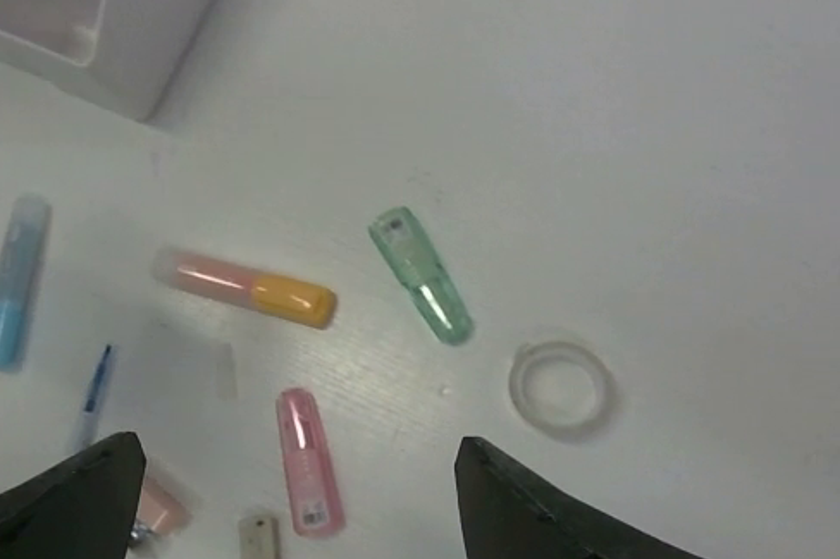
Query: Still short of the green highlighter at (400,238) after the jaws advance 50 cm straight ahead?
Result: no
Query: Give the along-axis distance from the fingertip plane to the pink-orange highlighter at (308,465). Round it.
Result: roughly 12 cm
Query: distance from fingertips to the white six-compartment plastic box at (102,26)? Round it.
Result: roughly 33 cm
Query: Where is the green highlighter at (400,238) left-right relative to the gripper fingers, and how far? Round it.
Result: right by 5 cm
